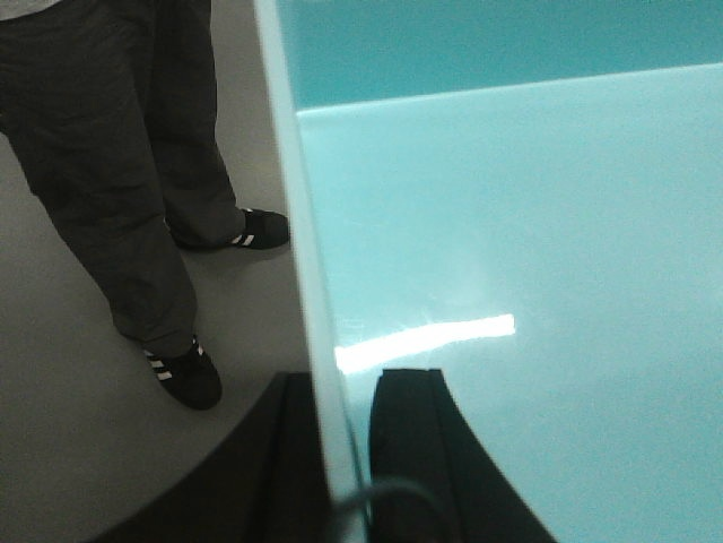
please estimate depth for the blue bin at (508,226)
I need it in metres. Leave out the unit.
0.205
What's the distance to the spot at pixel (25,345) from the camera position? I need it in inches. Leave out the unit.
45.7
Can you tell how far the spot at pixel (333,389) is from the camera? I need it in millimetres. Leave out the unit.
95
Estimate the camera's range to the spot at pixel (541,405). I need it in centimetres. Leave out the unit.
18.7
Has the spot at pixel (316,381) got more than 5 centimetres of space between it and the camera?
yes
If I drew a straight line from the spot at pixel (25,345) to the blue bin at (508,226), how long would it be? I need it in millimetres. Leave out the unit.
1215
